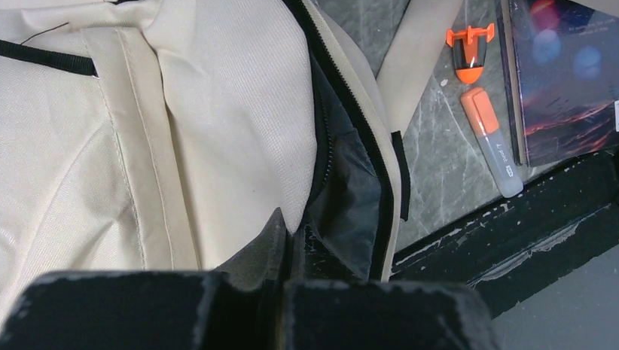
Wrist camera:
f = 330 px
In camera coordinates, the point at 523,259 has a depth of fourteen inches.
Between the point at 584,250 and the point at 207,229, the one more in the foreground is the point at 207,229.
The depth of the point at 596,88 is thirteen inches.
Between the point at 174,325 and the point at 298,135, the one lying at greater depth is the point at 298,135.
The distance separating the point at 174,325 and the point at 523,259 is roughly sixteen inches.
